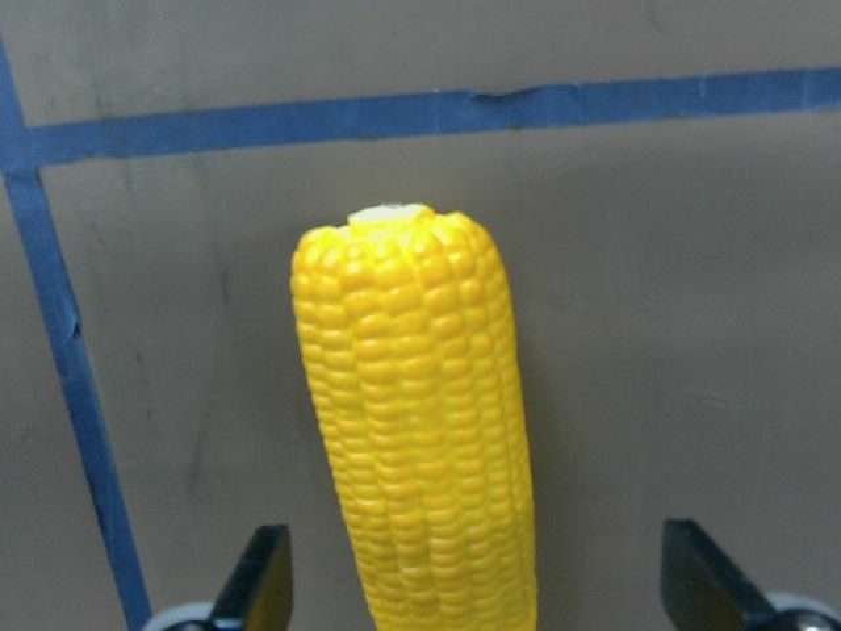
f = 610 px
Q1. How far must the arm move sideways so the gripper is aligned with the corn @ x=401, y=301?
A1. 1.7 cm to the left

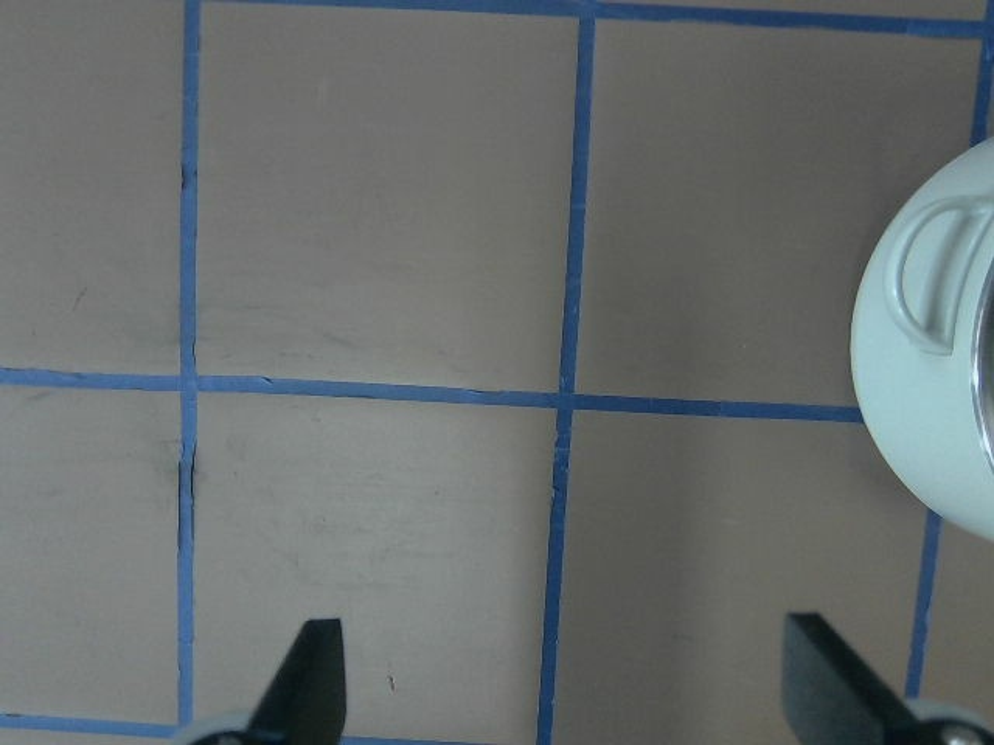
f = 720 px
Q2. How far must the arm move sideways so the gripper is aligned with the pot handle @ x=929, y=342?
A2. 19.2 cm to the right

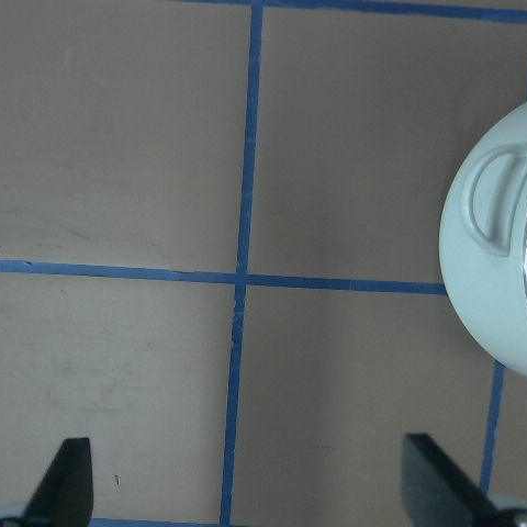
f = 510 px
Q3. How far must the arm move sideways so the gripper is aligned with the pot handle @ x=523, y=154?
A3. 20.1 cm to the right

